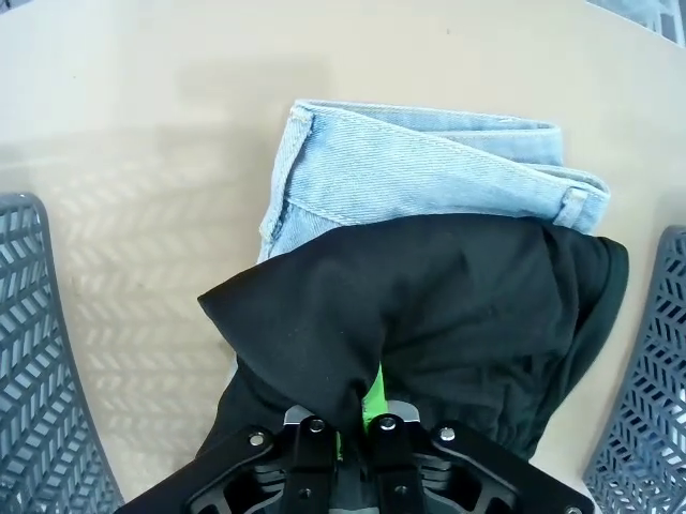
| the smooth tan table located at (138,127) depth value (cm) | 18 |
| direct distance the pale shorts located at (417,161)–the smooth tan table located at (138,127) (cm) | 15 |
| camera-to-pale shorts located at (417,161) distance (cm) | 14 |
| shallower of the spot at (521,101) and the spot at (387,337) | spot at (387,337) |
| the spot at (622,179) camera distance (cm) | 22 |
